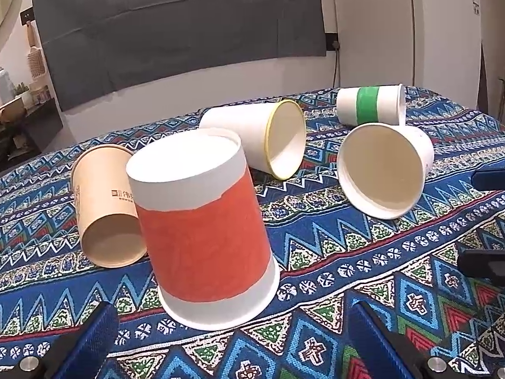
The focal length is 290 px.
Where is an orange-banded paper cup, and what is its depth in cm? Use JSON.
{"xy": [215, 268], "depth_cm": 13.0}
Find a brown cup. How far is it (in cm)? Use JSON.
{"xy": [110, 234], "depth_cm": 18.4}
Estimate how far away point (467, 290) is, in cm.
13.7
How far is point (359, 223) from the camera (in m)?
0.207
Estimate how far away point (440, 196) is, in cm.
21.7
